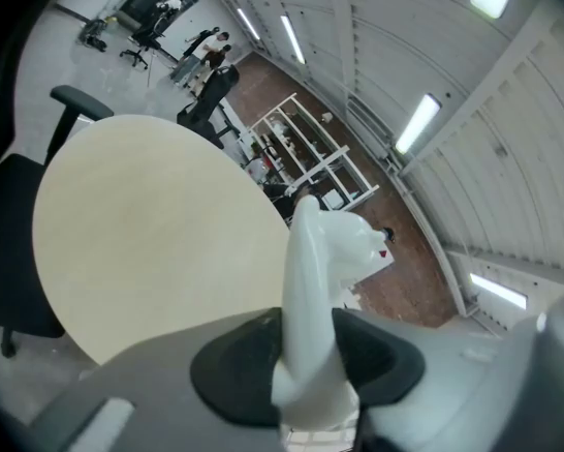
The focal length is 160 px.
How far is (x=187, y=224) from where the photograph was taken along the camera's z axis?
350 mm

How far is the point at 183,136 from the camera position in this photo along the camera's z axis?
547mm

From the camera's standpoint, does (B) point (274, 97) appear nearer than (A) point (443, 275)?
No

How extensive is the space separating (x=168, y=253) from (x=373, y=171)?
3.649 meters

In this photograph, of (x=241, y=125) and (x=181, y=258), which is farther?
(x=241, y=125)

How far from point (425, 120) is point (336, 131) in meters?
2.417

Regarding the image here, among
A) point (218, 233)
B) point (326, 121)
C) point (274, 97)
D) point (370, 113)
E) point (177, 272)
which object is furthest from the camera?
point (274, 97)

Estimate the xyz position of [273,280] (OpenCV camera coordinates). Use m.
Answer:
(-0.031, 0.178, 0.493)

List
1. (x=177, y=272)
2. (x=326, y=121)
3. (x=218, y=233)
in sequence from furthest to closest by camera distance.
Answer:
(x=326, y=121) → (x=218, y=233) → (x=177, y=272)

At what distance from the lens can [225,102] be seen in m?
4.191

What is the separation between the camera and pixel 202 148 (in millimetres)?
633

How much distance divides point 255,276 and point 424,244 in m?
3.738

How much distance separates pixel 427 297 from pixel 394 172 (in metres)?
2.887

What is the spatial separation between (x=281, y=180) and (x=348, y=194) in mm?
1345

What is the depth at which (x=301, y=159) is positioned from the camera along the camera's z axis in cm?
322.7

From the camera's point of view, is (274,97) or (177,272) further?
(274,97)

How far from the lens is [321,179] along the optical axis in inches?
118.36

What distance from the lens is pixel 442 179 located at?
1.622 meters

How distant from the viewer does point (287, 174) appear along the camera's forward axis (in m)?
3.325

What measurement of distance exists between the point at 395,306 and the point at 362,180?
2.863 m

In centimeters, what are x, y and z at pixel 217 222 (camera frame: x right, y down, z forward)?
(-19.0, -1.0, 45.0)

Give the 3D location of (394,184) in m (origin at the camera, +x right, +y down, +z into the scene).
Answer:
(2.248, -0.881, 2.664)

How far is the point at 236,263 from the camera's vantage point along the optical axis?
410mm
